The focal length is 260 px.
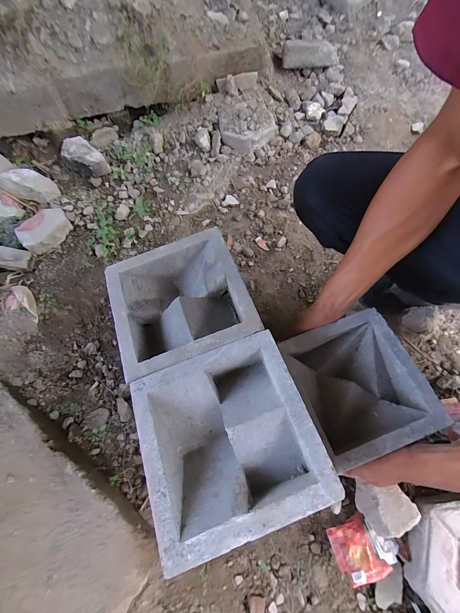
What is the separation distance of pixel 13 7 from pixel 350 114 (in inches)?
42.16

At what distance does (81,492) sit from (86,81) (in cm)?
106.6

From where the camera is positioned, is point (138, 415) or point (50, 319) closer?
point (138, 415)

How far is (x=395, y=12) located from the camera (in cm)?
127.7

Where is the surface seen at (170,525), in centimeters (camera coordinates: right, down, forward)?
(-6.2, 22.9, 27.1)

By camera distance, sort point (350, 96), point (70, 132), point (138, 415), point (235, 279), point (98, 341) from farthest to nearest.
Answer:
point (350, 96)
point (70, 132)
point (98, 341)
point (235, 279)
point (138, 415)

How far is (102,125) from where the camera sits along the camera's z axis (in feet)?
3.038

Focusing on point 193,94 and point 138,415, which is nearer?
point 138,415

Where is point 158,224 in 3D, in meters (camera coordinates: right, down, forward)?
(-0.232, -0.268, 0.845)

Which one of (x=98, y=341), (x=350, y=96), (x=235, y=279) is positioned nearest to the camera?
(x=235, y=279)

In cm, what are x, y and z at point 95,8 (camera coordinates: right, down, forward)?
(-37.5, -82.8, 72.1)

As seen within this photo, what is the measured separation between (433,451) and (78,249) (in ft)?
3.119

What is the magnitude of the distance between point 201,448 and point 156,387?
0.108 m

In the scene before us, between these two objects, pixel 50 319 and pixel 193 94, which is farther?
pixel 193 94

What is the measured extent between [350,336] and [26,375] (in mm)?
717

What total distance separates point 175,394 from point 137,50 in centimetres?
101.6

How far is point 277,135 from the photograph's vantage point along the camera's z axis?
0.970m

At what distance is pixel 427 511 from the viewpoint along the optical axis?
1.463 ft

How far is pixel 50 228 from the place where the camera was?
80.3cm

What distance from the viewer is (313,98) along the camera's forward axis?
3.409 ft

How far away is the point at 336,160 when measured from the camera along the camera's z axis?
41.7cm

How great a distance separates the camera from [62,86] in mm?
765

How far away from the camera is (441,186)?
310 mm
